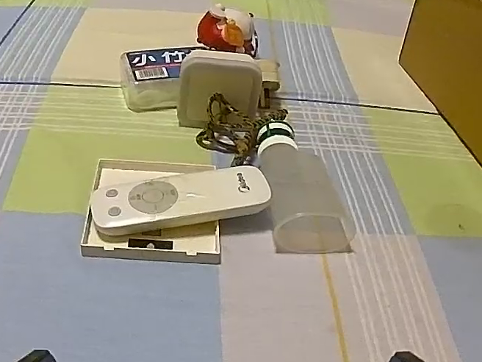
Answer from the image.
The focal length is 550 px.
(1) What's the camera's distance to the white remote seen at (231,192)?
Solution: It's roughly 36.2 cm from the lens.
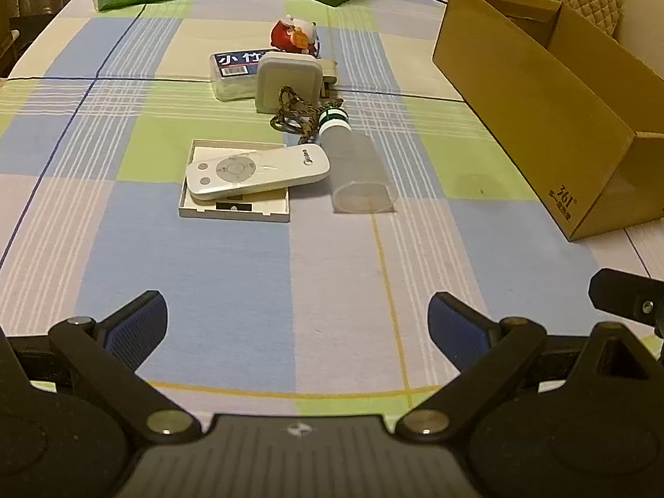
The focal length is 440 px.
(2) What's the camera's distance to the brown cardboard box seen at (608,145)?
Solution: It's roughly 30.6 cm from the lens.
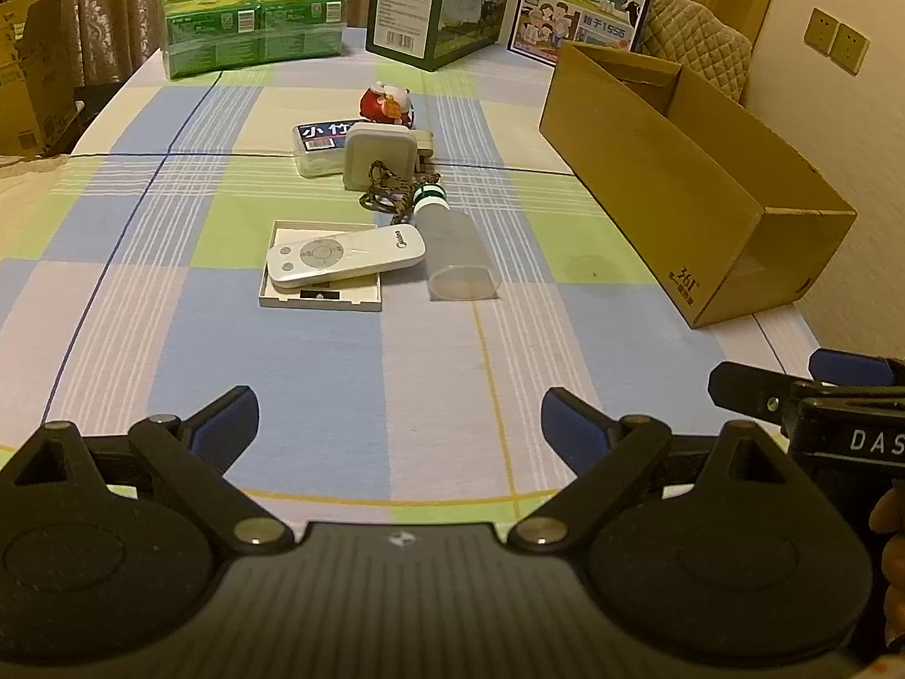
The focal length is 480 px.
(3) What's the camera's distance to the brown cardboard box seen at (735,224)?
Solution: It's roughly 30.7 cm from the lens.
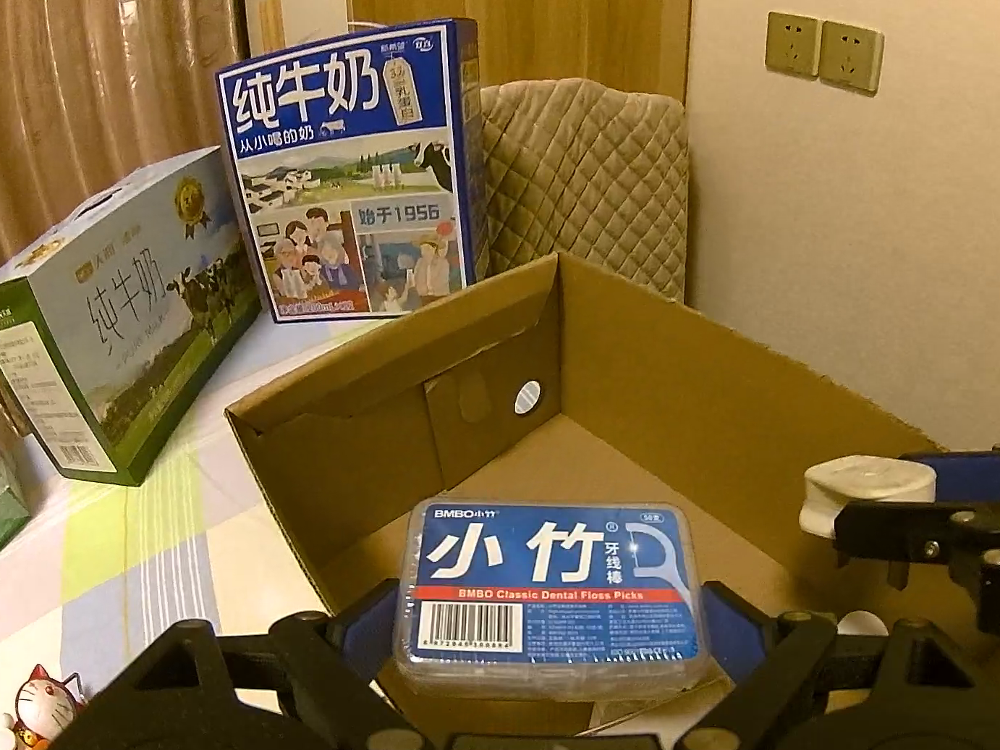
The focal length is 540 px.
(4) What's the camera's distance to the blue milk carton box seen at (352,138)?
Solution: It's roughly 37.5 cm from the lens.
